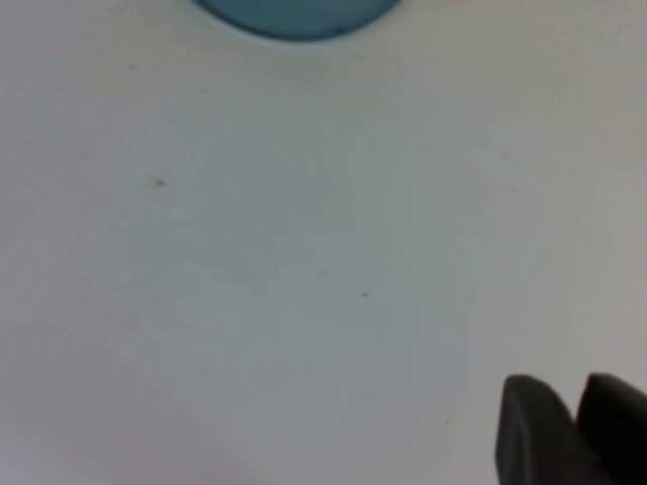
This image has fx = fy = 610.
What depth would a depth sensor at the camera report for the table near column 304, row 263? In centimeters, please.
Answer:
Roughly 36.9cm
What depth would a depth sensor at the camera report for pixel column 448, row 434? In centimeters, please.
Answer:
Roughly 35.7cm
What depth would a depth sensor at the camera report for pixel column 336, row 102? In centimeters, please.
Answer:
Roughly 38.1cm
